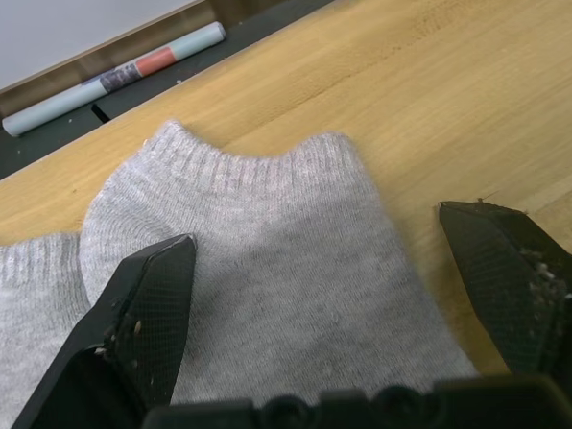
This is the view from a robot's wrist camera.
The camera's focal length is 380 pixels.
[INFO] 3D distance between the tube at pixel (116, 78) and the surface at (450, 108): 36.0 inches.
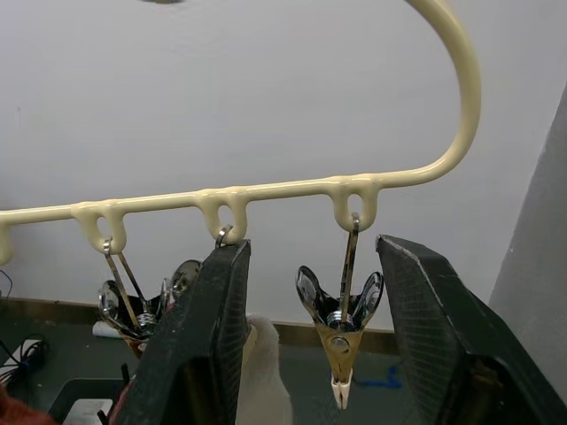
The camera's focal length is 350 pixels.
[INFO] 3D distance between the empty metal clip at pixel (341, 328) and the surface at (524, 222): 33.4 inches.
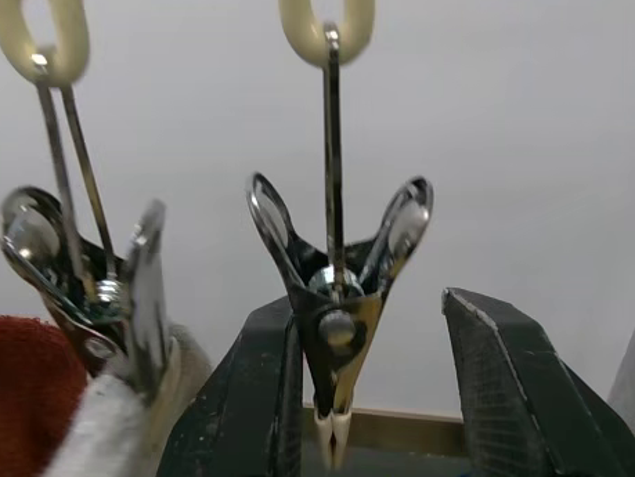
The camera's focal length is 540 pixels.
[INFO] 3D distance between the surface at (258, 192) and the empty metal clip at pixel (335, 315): 1.1 inches.
